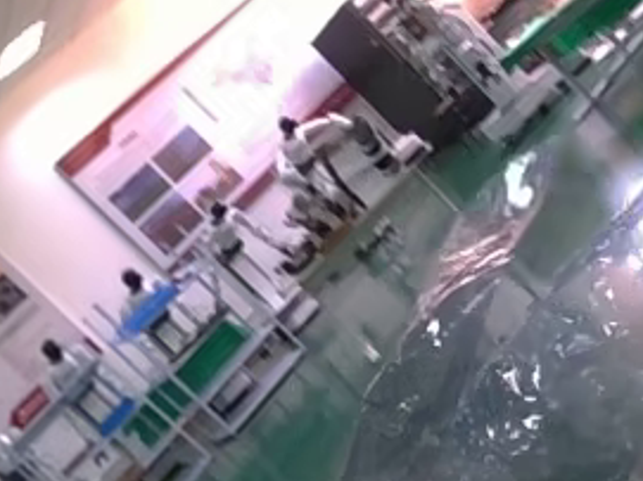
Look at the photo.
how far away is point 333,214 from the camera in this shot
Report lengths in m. The depth is 5.32 m.
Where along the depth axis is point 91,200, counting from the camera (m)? Around 8.07 m.
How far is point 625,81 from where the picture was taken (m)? It's roughly 6.06 m from the lens.
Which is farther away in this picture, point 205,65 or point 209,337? Point 205,65, I'd say.
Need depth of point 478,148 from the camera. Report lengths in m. That's 7.98 m.
